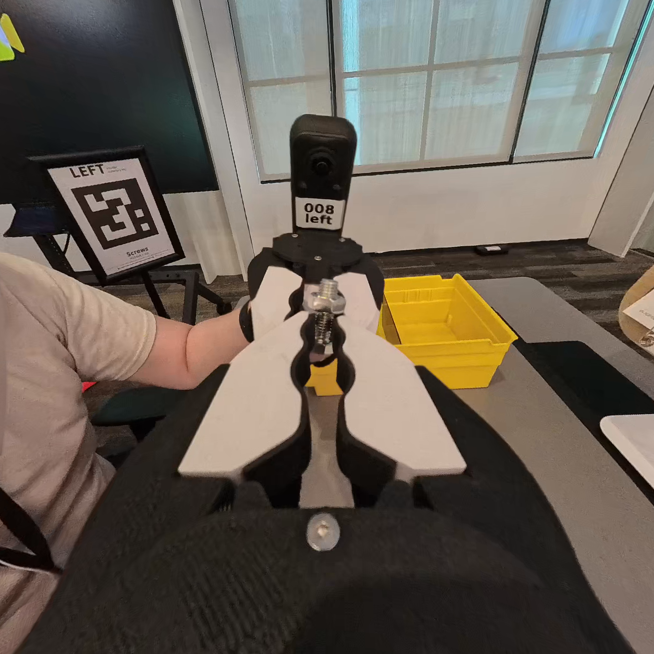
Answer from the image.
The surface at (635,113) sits 2.33 meters from the camera.
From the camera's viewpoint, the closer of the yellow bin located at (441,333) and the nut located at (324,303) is the nut.
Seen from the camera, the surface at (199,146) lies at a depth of 1.21 meters.
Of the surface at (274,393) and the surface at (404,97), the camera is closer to the surface at (274,393).
